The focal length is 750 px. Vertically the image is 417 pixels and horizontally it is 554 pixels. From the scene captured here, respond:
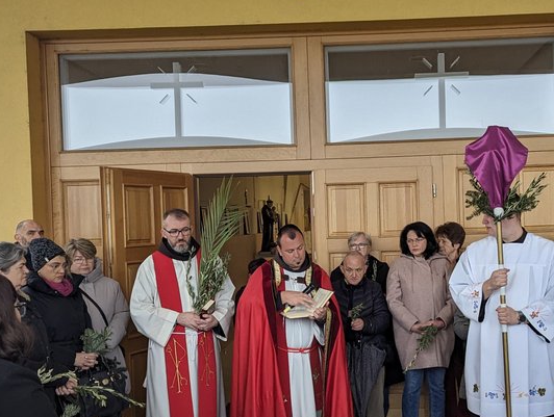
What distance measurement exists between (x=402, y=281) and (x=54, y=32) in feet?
11.3

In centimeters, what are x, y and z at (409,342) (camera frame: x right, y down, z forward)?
(102, 103, 566)

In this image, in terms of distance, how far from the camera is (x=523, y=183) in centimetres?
603

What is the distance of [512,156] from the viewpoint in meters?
3.90

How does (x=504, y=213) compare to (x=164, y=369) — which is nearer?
(x=504, y=213)

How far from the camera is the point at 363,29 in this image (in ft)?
20.3

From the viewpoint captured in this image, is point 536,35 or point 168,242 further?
point 536,35

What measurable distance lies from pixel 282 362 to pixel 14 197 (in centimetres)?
273

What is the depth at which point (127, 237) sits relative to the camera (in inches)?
218

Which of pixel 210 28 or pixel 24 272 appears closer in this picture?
pixel 24 272

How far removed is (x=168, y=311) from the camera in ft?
16.3

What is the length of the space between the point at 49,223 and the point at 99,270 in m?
1.34

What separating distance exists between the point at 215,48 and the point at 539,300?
360cm

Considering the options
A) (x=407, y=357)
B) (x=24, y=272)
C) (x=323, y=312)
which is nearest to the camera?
(x=24, y=272)

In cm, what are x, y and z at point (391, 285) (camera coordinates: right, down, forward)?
(88, 59, 568)

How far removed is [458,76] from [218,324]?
2.93 meters

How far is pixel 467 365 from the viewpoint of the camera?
4.26m

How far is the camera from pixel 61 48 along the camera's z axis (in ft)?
21.3

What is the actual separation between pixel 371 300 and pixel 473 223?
1.25 metres

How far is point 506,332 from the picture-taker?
3925 millimetres

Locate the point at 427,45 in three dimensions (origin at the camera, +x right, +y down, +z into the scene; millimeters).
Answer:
(1269, -1376, 6219)

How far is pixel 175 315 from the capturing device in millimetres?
4951

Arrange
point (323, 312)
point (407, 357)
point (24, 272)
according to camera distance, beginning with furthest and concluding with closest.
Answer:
point (407, 357) → point (323, 312) → point (24, 272)
